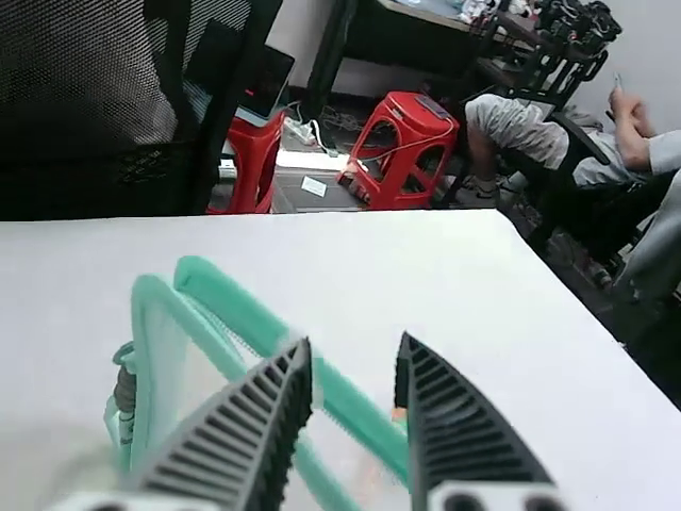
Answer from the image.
the spot at [43, 423] z-depth ... 31.1 centimeters
sensor-to-black chair at [108, 97] distance ... 52.0 centimeters
spatial distance the spot at [43, 423] to the black chair at [108, 97] ... 35.4 centimeters
how much farther the spot at [515, 134] is than the spot at [509, 320] ... 121.5 centimeters
camera range to the spot at [267, 115] ... 132.0 centimeters
